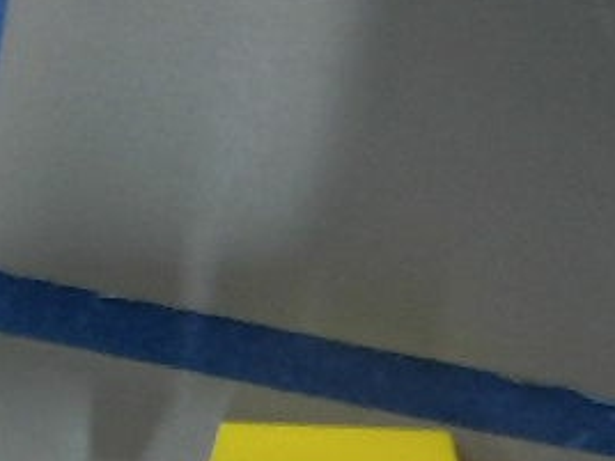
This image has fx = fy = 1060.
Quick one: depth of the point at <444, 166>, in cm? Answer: 16.9
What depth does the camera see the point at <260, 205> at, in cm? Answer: 17.2
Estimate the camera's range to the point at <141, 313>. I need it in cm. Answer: 17.6
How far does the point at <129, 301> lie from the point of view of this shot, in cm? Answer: 17.5
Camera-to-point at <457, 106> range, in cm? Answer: 16.7
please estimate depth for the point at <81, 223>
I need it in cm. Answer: 17.3
